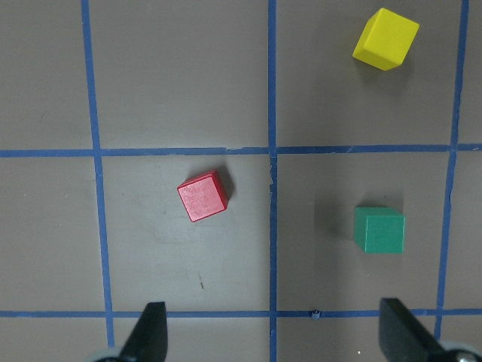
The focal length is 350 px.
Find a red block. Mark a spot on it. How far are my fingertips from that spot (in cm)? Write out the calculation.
Where the fingertips would meet: at (270, 307), depth ≈ 16.0 cm
Red block: at (203, 194), depth ≈ 43.6 cm
Ahead = object depth − fingertip depth = 43.6 − 16.0 = 27.6 cm
Right of the fingertips ≈ -6.3 cm
Down from the fingertips ≈ -4.1 cm
Total distance = √(ahead² + right² + down²) = √(27.6² + (-6.3)² + (-4.1)²) = 28.6 cm
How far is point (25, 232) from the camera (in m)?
0.496
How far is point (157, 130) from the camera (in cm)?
47.0
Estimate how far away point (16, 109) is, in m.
0.469
